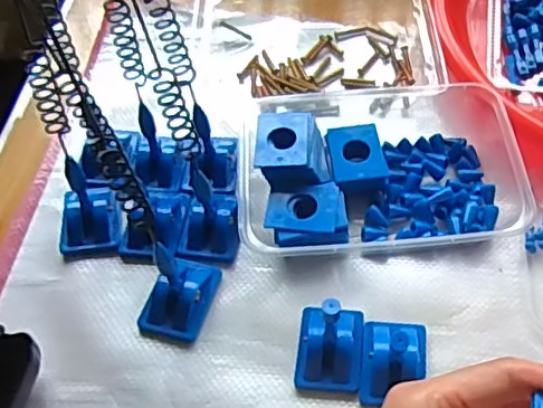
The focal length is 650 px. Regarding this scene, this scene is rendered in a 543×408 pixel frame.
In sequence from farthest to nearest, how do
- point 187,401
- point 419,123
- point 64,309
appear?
point 419,123
point 64,309
point 187,401

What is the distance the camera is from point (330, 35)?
491 mm

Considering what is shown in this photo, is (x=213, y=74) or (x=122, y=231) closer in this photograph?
(x=122, y=231)

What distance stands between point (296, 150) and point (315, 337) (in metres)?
0.112

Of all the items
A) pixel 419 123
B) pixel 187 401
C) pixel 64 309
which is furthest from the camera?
pixel 419 123

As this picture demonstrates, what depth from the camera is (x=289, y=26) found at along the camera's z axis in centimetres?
50.6

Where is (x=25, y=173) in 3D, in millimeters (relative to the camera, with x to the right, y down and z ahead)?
(-157, -20, 442)

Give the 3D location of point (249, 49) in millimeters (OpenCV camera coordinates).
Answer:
(-16, -118, 494)

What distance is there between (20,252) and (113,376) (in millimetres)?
104

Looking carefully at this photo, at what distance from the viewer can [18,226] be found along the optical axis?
42.5 cm

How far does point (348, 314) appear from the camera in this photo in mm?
364

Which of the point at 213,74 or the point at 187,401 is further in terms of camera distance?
the point at 213,74

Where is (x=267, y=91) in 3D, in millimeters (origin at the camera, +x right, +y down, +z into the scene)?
(-2, -82, 470)

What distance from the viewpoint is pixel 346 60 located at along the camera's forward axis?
48.0 centimetres

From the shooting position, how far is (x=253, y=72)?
48.3cm

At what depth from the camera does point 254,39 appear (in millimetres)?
501

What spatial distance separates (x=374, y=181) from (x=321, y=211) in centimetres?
4.2

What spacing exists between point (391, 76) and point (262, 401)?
0.808 feet

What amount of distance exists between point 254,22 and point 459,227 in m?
0.244

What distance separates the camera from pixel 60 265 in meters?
0.409

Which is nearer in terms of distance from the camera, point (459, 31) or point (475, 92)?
point (475, 92)

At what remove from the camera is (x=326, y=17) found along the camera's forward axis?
1.697ft

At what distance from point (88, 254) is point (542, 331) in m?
0.268
